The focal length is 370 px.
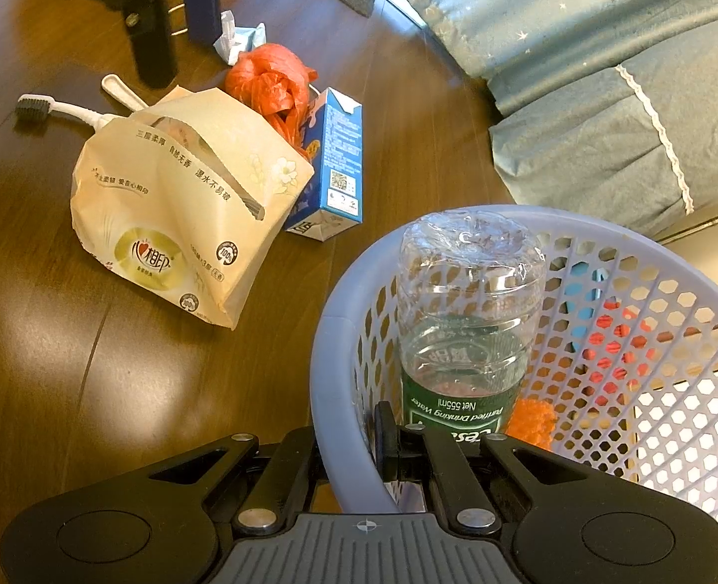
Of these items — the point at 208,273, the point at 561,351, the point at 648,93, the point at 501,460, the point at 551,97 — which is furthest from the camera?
the point at 551,97

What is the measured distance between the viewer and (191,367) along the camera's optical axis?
212mm

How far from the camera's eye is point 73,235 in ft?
0.599

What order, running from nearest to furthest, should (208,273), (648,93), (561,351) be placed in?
1. (208,273)
2. (561,351)
3. (648,93)

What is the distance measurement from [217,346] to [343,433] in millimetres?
162

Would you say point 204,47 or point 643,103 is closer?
point 204,47

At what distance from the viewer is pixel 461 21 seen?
30.94 inches

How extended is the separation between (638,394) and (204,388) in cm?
29.2

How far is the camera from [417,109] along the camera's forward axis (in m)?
0.594

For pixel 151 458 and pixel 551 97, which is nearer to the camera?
pixel 151 458

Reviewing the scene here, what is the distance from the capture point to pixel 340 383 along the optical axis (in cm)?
10.4

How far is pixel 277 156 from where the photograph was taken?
8.06 inches

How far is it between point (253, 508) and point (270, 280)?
228 mm

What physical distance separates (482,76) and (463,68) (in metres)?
0.077

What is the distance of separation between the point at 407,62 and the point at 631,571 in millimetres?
810

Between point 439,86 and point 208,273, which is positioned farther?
point 439,86

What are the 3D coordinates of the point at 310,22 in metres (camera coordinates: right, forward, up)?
(-0.071, 0.469, 0.401)

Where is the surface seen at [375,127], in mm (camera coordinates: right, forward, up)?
(21, 467, 212)

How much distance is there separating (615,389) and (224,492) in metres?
0.284

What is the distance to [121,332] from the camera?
189 mm

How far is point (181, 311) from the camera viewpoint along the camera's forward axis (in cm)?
21.8

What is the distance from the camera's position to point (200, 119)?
17.8 centimetres

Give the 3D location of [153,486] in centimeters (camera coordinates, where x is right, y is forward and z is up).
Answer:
(-3.9, 5.8, -3.6)
